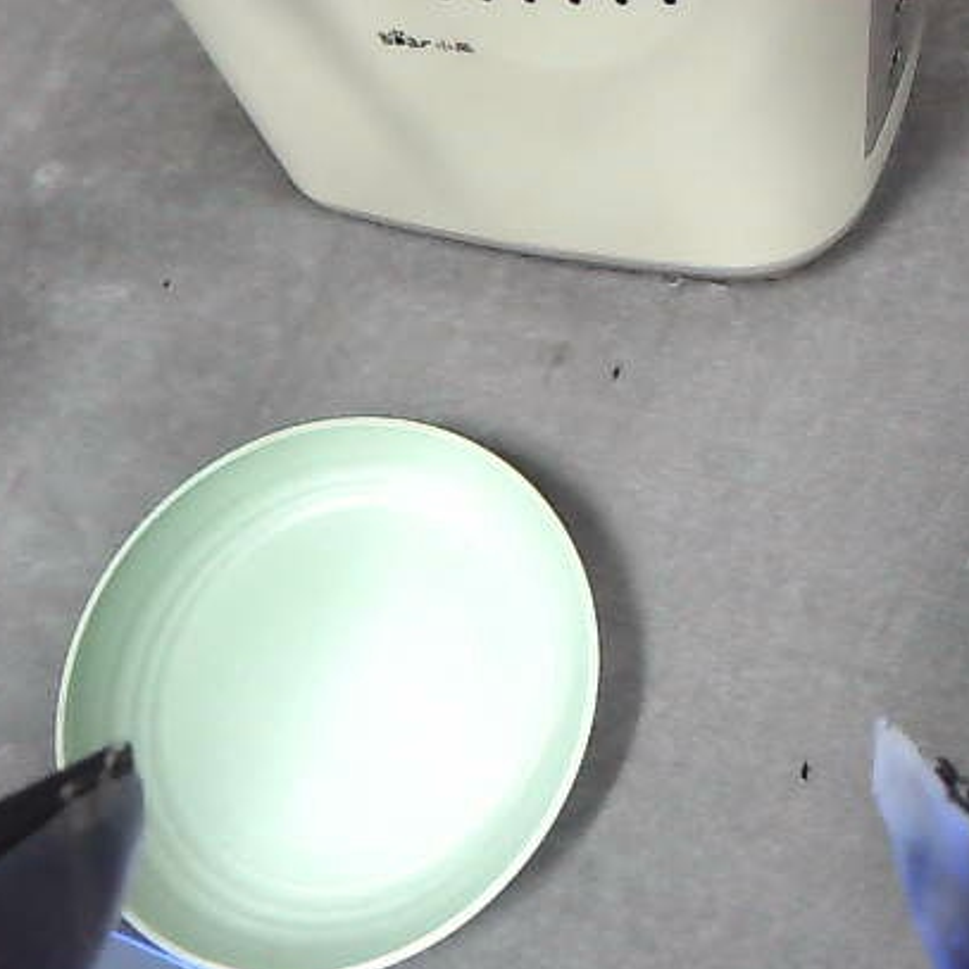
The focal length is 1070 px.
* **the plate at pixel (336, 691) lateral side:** Left
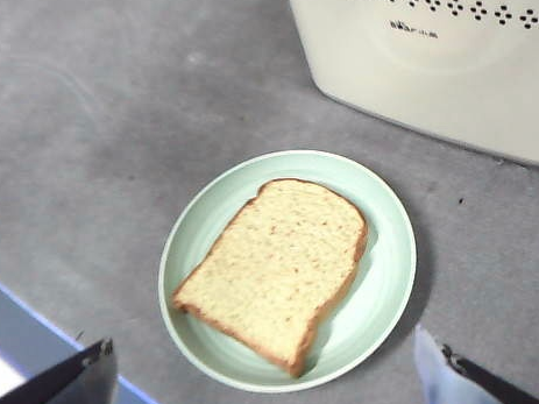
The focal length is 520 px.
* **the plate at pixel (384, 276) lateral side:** Right
